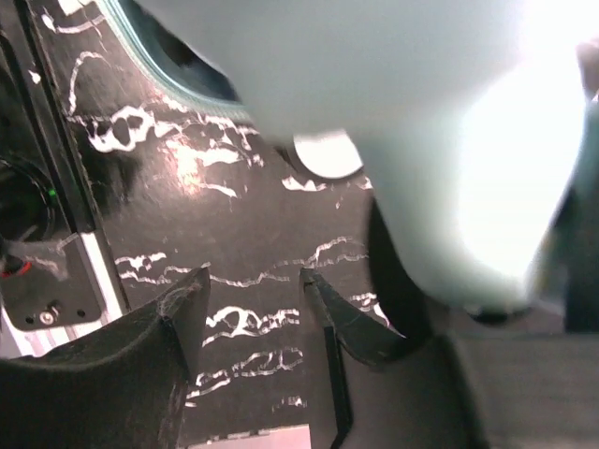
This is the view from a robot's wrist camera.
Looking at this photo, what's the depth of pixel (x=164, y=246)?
Maybe 28.0 centimeters.
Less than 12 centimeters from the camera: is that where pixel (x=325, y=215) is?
No.
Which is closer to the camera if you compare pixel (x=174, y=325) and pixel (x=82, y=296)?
Pixel (x=174, y=325), it seems.
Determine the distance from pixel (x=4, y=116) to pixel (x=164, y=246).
They're about 12.7 centimeters apart.
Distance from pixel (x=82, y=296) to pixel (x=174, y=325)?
Somewhere around 23.6 centimeters.
